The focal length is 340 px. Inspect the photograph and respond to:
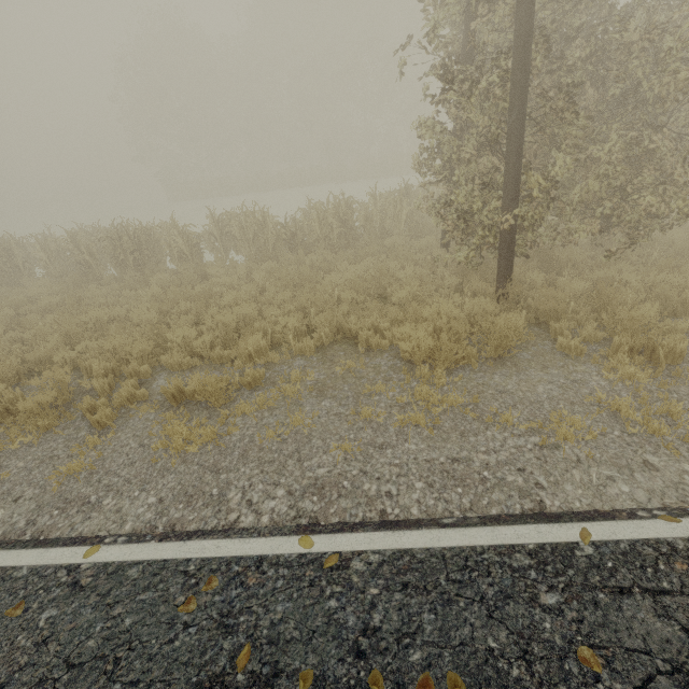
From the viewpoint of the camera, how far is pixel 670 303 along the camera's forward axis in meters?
5.93

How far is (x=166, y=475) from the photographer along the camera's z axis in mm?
4234

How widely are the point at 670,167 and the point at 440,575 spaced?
799cm

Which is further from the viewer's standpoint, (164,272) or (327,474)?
(164,272)

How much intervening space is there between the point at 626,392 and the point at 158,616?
5580 millimetres

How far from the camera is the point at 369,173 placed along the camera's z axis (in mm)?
30906

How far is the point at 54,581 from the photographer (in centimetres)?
311

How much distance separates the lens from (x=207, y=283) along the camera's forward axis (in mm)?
10172

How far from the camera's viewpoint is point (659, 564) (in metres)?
2.61

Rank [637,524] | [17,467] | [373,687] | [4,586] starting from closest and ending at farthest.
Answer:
[373,687]
[637,524]
[4,586]
[17,467]

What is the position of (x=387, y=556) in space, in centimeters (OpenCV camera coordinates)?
(36, 180, 293)

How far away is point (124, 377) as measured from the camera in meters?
6.46

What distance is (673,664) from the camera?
212cm

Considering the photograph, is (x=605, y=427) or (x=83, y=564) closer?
(x=83, y=564)

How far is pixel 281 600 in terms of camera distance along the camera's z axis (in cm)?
273

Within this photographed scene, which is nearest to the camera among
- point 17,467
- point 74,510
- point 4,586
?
point 4,586

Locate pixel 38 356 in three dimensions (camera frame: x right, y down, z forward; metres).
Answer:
(-6.67, 0.27, 7.50)

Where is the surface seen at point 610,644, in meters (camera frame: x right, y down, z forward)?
(1.73, 1.95, 2.24)

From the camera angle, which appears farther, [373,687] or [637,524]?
[637,524]

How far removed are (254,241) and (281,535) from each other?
1036 cm
